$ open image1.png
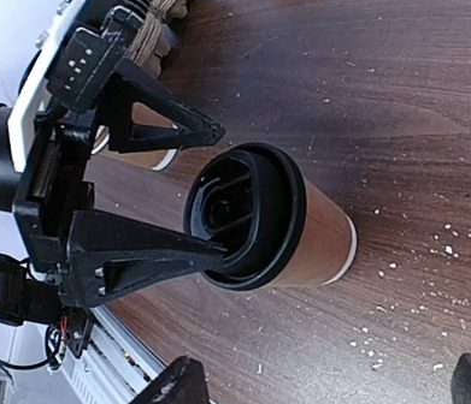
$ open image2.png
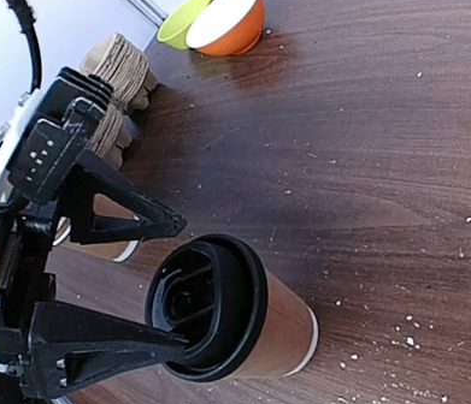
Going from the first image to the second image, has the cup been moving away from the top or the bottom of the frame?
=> the top
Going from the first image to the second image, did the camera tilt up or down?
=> up
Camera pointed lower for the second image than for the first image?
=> no
